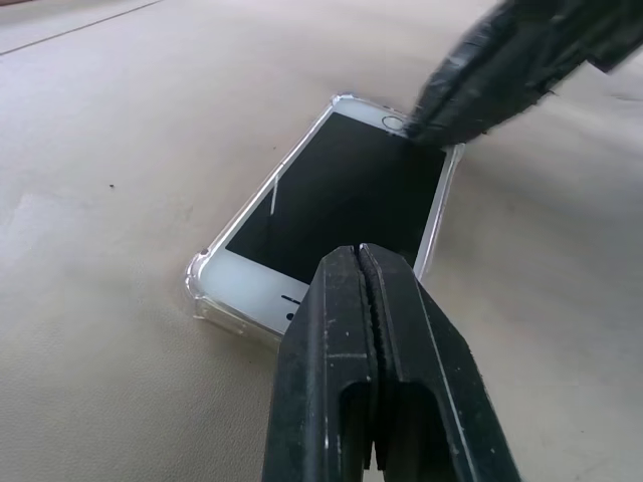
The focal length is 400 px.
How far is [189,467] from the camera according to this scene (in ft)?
0.262

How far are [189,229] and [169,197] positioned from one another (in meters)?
0.015

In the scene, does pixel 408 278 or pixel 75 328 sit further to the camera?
pixel 75 328

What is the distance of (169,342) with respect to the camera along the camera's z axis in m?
0.097

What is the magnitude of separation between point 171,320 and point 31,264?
4.1 centimetres

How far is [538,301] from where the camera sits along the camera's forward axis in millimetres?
125

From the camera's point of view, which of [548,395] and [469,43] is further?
[469,43]

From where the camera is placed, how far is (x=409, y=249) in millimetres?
119

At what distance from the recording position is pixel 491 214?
148 millimetres

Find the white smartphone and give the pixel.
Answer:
[337,195]

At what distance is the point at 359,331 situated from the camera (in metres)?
0.062

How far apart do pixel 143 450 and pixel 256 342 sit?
0.033m

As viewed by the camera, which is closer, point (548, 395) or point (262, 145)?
point (548, 395)

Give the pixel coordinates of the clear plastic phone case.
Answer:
(195, 284)

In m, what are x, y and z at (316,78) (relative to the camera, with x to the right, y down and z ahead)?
(-0.003, -0.080, 0.193)

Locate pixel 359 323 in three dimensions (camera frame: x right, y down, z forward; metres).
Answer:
(0.006, 0.013, 0.063)

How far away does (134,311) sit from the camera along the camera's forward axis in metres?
0.100

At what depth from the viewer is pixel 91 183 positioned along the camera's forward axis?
4.97 inches
